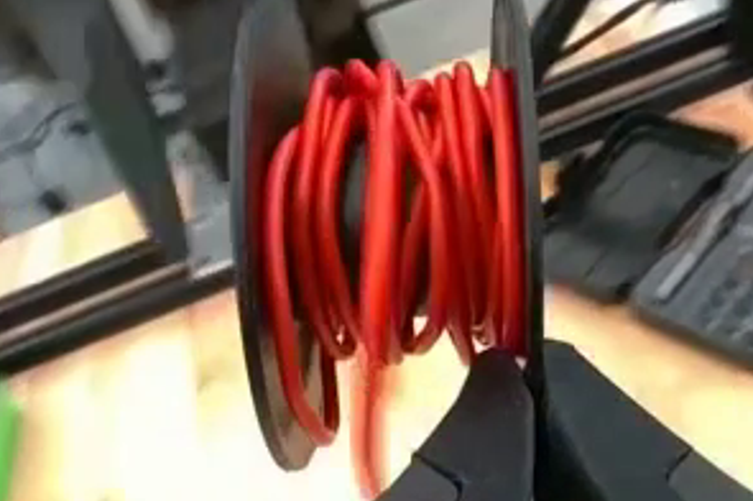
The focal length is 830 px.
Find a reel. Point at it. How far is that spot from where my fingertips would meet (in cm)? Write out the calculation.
Where the fingertips would meet: at (535, 385), depth ≈ 11.0 cm
Reel: at (284, 425), depth ≈ 11.3 cm
Ahead = object depth - fingertip depth = 11.3 - 11.0 = 0.3 cm
Right of the fingertips ≈ -3.4 cm
Down from the fingertips ≈ 0.6 cm
Distance = √(ahead² + right² + down²) = √(0.3² + (-3.4)² + 0.6²) = 3.5 cm
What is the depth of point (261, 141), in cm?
11.5
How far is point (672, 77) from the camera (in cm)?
63.0
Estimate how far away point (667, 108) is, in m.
0.621
